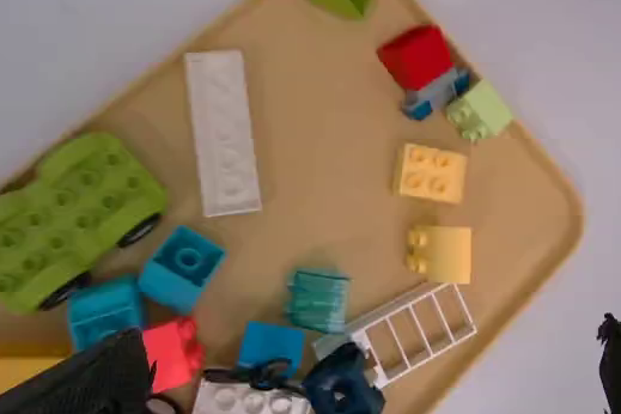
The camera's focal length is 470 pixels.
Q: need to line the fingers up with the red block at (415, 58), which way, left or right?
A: right
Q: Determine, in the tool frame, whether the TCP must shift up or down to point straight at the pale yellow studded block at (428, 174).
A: down
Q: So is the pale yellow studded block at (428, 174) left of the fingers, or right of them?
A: right
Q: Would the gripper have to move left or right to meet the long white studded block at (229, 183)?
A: left
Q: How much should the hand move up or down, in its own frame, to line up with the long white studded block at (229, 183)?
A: down by 4.8 cm
